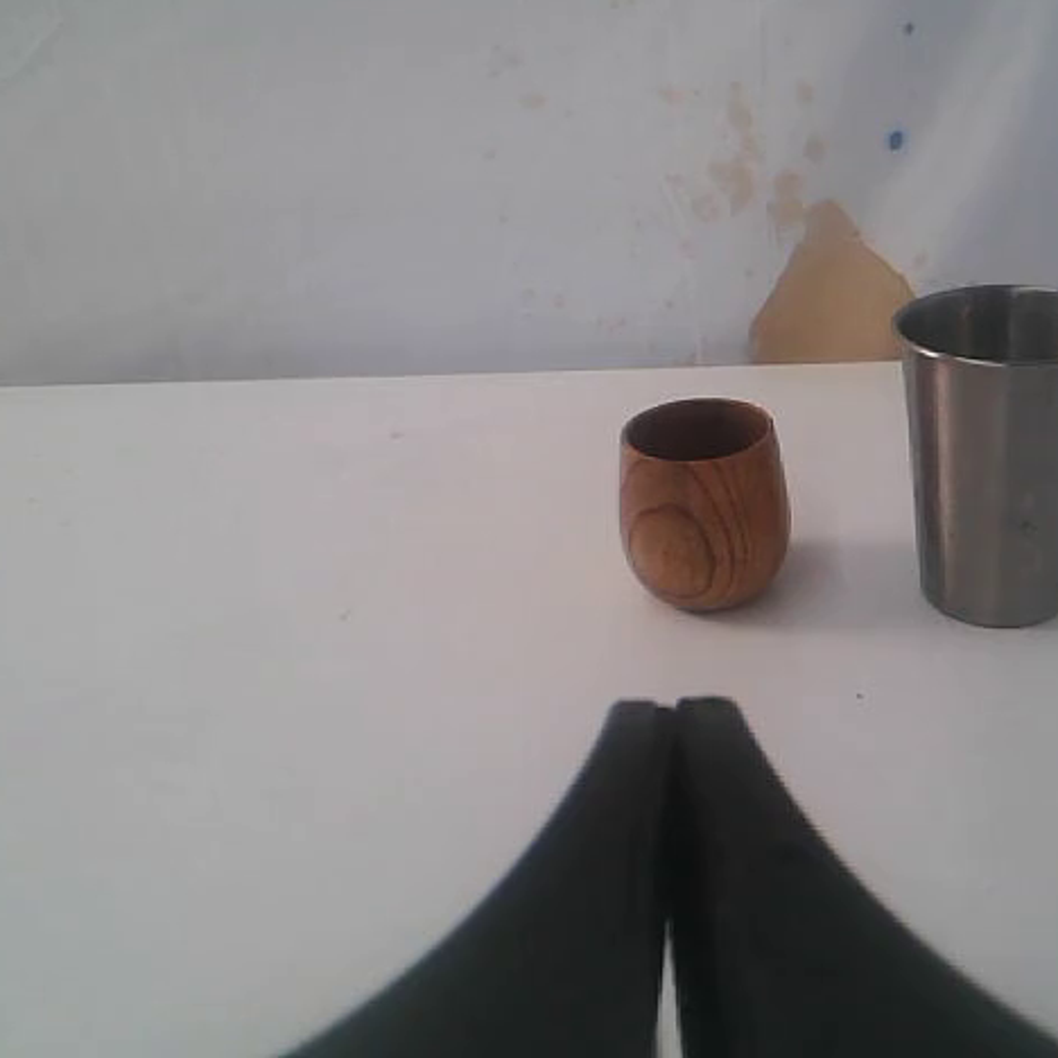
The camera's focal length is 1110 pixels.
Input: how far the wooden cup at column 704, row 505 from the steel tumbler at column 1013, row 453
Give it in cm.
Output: 12cm
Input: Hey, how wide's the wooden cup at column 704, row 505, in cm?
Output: 7cm
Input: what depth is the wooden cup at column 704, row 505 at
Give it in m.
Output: 0.44m
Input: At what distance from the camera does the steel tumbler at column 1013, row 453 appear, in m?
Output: 0.41m
